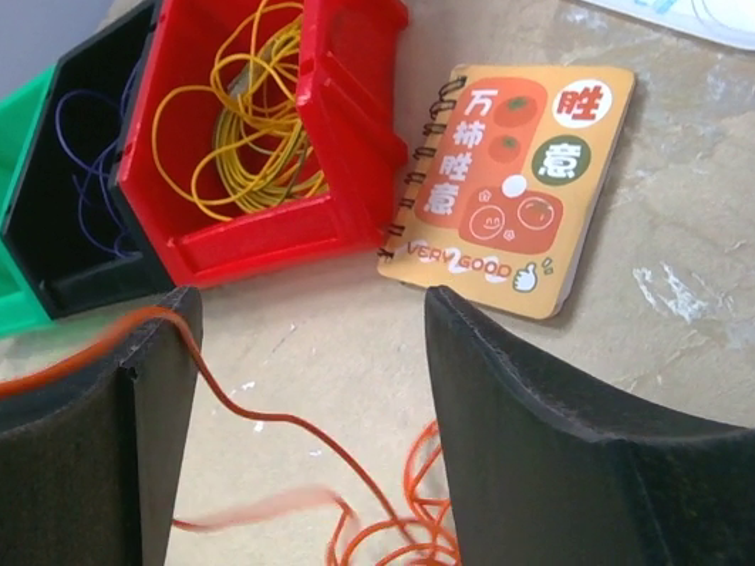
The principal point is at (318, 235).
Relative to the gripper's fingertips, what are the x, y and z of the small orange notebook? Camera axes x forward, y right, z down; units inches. (3.8, 3.0, -1.4)
